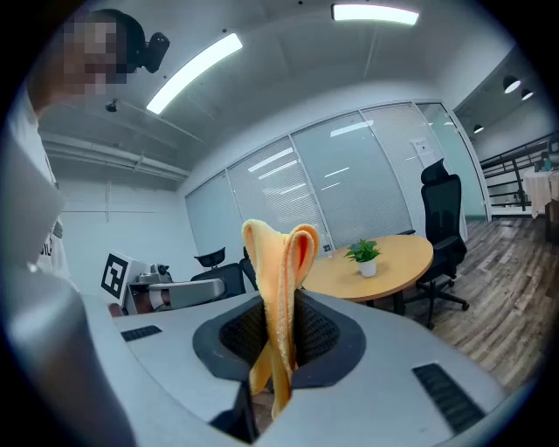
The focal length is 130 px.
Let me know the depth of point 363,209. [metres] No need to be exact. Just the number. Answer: 1.46
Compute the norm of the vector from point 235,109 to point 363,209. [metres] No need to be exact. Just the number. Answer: 2.68
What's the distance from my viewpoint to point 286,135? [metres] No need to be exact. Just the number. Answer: 1.67
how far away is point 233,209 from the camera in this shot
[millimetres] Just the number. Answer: 1899
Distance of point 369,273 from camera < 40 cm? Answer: nope
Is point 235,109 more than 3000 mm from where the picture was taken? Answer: nope
